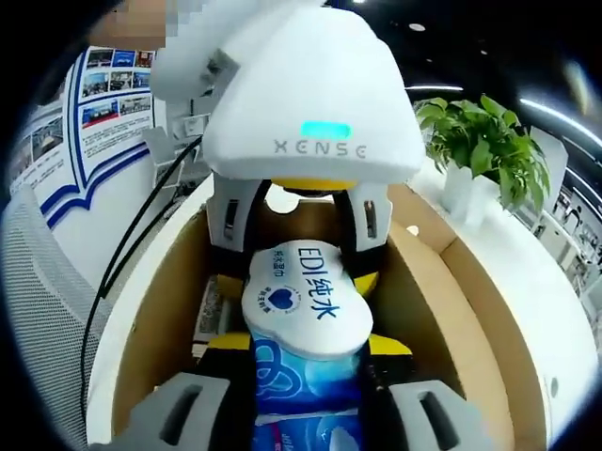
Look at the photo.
Question: Range to the spot at pixel <369, 363>?
(A) 7.4 cm
(B) 25.6 cm
(C) 13.7 cm
(D) 3.9 cm
Answer: A

Question: Give me the range from the camera to the spot at pixel <344, 411>.
(A) 23.6 cm
(B) 44.5 cm
(C) 12.5 cm
(D) 6.6 cm
Answer: D

Question: How far does the spot at pixel <476, 300> lie from the point of view of this shot?
(A) 16.2 cm
(B) 9.8 cm
Answer: A

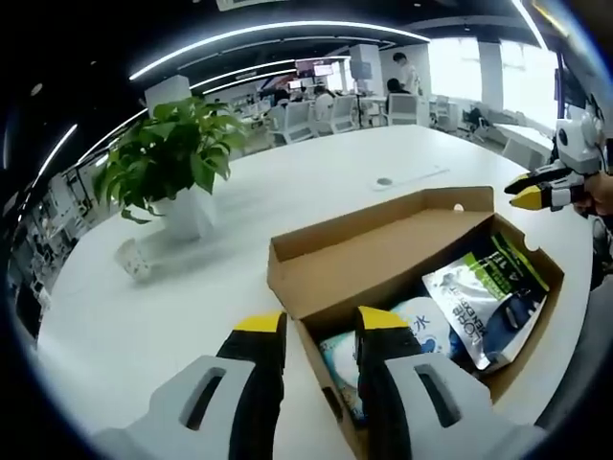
Question: Range to the spot at pixel <425, 74>?
(A) 787.4 cm
(B) 375.4 cm
Answer: B

Question: Give me the range from the camera to the spot at pixel <165, 162>.
(A) 27.8 cm
(B) 49.6 cm
(C) 15.5 cm
(D) 8.7 cm
Answer: A

Question: How far does the spot at pixel <442, 244> lie from the point of view of this shot?
(A) 18.7 cm
(B) 5.3 cm
(C) 9.9 cm
Answer: A

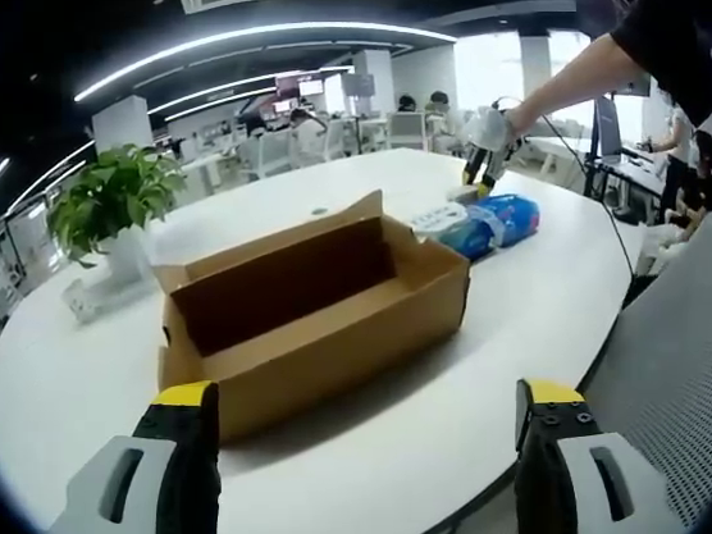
Question: Range to the spot at pixel <387, 291>?
(A) 19.5 cm
(B) 35.9 cm
Answer: B

Question: Give me the range from the camera to the spot at pixel <469, 470>.
(A) 39.0 cm
(B) 24.7 cm
(C) 15.6 cm
Answer: C

Question: How far does the spot at pixel <336, 68> lie from the point of view of this shot?
(A) 1077.7 cm
(B) 556.2 cm
Answer: B

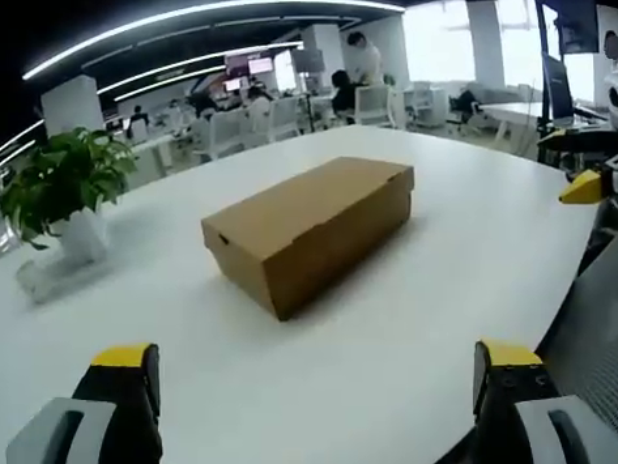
Question: Range to the spot at pixel <145, 169>?
(A) 272.3 cm
(B) 1739.2 cm
(C) 937.3 cm
(D) 505.2 cm
Answer: A

Question: Give me the range from the camera to the spot at pixel <190, 254>.
(A) 22.5 cm
(B) 46.9 cm
Answer: B

Question: How far does the spot at pixel <113, 224> lie from the point of view of this shot?
(A) 32.4 cm
(B) 69.2 cm
Answer: B

